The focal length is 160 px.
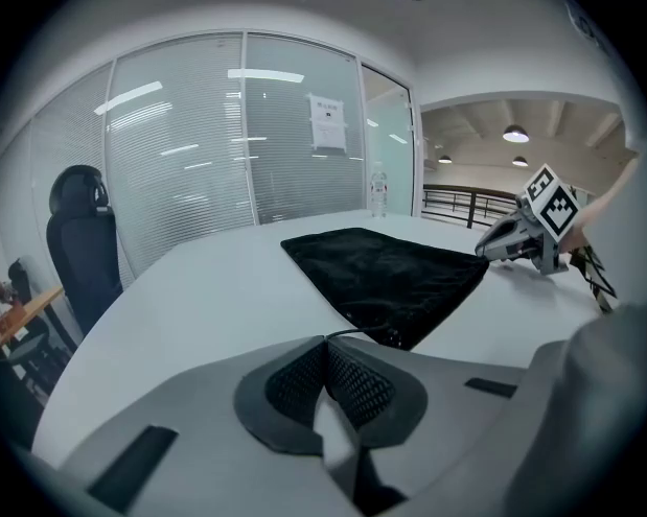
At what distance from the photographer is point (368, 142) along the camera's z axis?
1339mm

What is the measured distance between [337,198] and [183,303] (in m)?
1.40

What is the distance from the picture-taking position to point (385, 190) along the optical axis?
573 millimetres

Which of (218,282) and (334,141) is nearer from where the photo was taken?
(218,282)

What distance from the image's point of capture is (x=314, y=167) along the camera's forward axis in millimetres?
1192

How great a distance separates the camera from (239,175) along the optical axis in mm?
958

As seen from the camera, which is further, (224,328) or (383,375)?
(224,328)

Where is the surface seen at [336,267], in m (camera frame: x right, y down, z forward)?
(0.019, 0.014, 0.232)

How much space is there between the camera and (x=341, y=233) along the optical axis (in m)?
0.41

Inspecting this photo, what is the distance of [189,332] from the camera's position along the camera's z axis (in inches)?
5.08

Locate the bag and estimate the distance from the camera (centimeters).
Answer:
(386, 273), 20.6 centimeters

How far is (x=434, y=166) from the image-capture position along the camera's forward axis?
3.12 metres

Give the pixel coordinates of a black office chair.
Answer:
(81,248)

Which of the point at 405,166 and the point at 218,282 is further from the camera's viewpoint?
the point at 405,166

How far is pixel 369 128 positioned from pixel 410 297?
1.97m

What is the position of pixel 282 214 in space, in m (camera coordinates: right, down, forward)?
(-0.324, -0.349, 1.205)

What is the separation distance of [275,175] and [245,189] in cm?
24.5

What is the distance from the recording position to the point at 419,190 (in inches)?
72.59

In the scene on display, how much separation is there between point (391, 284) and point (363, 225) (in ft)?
1.24
